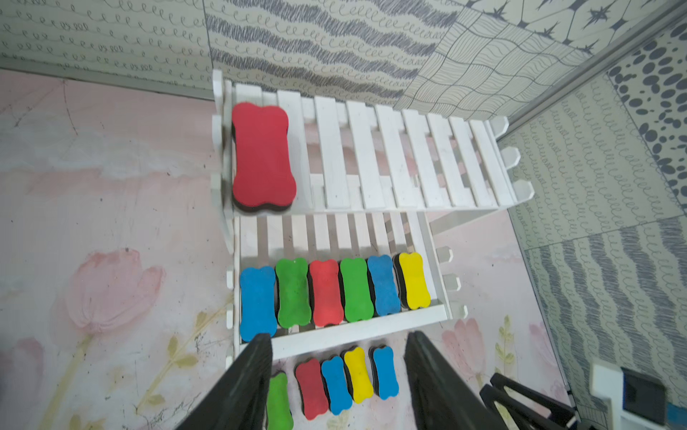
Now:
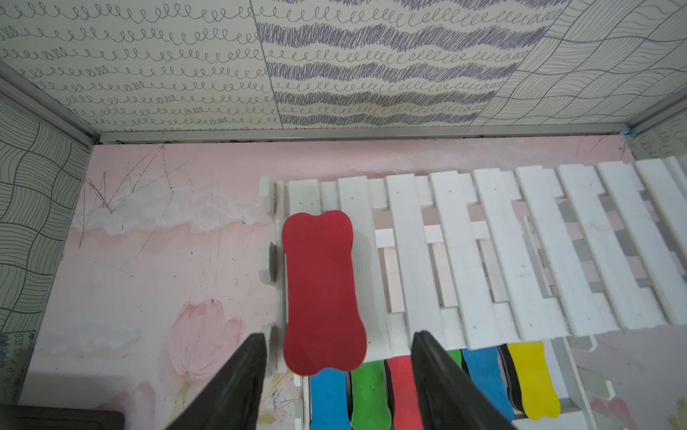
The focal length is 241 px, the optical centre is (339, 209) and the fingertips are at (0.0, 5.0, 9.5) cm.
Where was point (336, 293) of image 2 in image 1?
[274, 158]
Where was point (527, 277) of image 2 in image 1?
[403, 172]
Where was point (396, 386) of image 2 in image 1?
[317, 290]
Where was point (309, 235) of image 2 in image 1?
[254, 118]
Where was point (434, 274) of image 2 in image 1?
[345, 166]
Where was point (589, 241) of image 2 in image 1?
[440, 159]
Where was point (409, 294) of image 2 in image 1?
[327, 175]
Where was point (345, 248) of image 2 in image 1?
[282, 131]
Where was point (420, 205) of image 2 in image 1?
[338, 121]
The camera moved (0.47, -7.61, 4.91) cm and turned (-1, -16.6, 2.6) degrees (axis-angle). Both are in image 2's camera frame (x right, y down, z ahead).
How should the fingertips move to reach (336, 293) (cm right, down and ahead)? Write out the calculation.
In image 1: (274, 158)
Lens distortion: small
Corrected for the turn = (274, 158) rotated by (1, 16.6, -2.6) degrees = (343, 157)
Parallax in y = 157 − 293 = -136 px
Pixels from centre = 157 − 209 = -52 px
Depth = (focal length × move down − pixels from centre × move ahead) ÷ parallax = (241 × (-7.61) − (-52) × 4.91) ÷ (-136) = (-1834.01 − (-255.32)) ÷ (-136) = -1578.69 ÷ (-136) = 11.6 cm
Right of the camera ≈ -0.1 cm
Down from the camera ≈ 3.8 cm
Offset = (right, down, depth) − fingertips = (-0.1, 3.8, 11.6) − (0.0, 5.0, 9.5) = (-0.1, -1.2, 2.1) cm
Between the fingers? no
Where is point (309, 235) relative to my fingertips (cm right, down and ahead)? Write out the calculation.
In image 1: (254, 118)
Lens distortion: small, but non-square pixels can throw off triangulation
Depth ≈ 12.5 cm
Right of the camera ≈ -1.5 cm
Down from the camera ≈ 1.2 cm
Offset = (right, down, depth) − fingertips = (-1.5, 1.2, 12.5) − (0.0, 5.0, 9.5) = (-1.5, -3.8, 3.0) cm
Between the fingers? no
